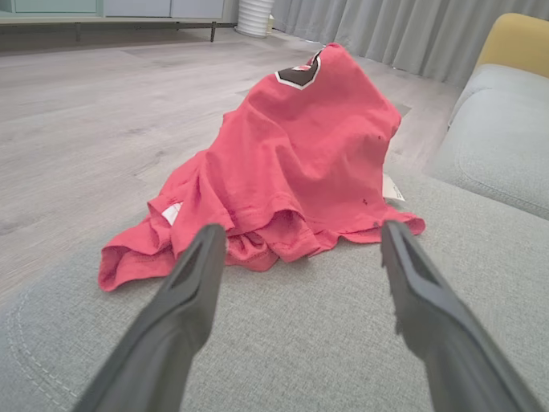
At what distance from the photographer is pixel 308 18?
390.6cm

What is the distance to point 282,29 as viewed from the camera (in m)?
4.070

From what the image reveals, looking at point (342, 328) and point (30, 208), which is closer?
point (342, 328)

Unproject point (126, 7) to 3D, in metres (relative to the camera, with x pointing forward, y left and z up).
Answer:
(2.089, 0.782, 1.051)

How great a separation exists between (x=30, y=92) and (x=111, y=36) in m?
1.157

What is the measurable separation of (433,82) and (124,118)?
294.0 centimetres

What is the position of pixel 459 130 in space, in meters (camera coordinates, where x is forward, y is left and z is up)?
(0.985, -0.481, 0.196)

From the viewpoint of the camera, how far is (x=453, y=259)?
1.108 feet

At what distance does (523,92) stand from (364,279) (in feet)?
5.340

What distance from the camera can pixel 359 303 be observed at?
279mm

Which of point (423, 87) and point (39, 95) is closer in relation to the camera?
point (39, 95)

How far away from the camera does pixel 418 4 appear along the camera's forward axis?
11.121 ft

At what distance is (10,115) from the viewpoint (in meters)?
1.255

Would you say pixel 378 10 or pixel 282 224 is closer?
pixel 282 224

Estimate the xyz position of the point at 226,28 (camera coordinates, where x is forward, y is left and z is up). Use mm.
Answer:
(3455, 419, 1565)

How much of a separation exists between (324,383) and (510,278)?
8.12 inches

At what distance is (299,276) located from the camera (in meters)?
0.295

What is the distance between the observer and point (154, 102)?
159.1 cm

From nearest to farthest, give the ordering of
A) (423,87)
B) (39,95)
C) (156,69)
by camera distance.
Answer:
(39,95) → (156,69) → (423,87)

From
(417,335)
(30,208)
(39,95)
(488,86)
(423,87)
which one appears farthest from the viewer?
(423,87)

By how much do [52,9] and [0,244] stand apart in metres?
1.453

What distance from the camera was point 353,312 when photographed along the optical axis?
0.895ft

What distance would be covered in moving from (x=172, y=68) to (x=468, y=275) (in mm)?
2013
